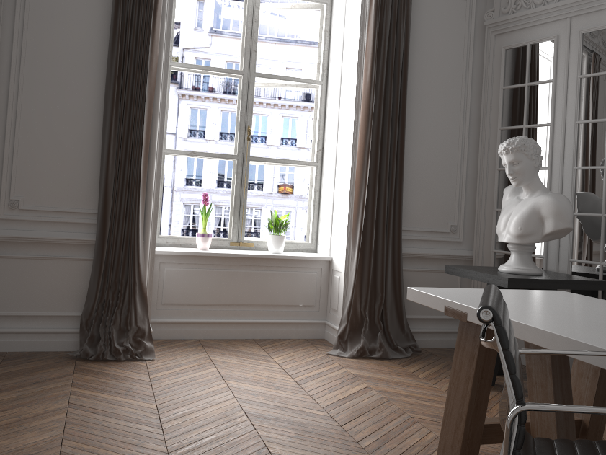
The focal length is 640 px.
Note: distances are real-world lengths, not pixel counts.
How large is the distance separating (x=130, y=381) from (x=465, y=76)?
11.7 ft

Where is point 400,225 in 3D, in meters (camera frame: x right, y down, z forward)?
(0.78, -0.02, 5.07)

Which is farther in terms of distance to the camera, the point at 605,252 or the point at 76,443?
the point at 605,252

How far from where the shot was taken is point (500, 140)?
515 cm

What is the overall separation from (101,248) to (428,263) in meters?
2.60

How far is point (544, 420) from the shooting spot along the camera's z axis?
2709 mm

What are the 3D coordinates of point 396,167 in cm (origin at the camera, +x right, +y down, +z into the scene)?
(75, -48, 510)

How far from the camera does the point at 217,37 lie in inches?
324

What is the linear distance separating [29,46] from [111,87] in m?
0.61

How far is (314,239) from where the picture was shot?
5.71 meters

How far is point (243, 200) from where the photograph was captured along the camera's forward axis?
548 centimetres

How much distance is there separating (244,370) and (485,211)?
2385 millimetres

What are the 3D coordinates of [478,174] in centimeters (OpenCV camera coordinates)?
(147, -44, 531)

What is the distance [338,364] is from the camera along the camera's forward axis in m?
4.59

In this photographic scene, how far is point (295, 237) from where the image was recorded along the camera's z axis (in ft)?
28.1

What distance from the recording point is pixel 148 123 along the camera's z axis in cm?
447

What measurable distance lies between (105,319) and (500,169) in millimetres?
3226

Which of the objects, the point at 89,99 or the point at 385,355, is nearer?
the point at 89,99

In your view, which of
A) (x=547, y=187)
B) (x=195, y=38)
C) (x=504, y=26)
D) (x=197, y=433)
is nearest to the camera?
(x=197, y=433)

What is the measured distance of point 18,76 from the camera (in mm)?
4319

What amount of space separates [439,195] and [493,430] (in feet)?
9.10

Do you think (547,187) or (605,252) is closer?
(605,252)

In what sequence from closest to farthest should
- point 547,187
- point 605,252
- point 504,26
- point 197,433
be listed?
point 197,433, point 605,252, point 547,187, point 504,26
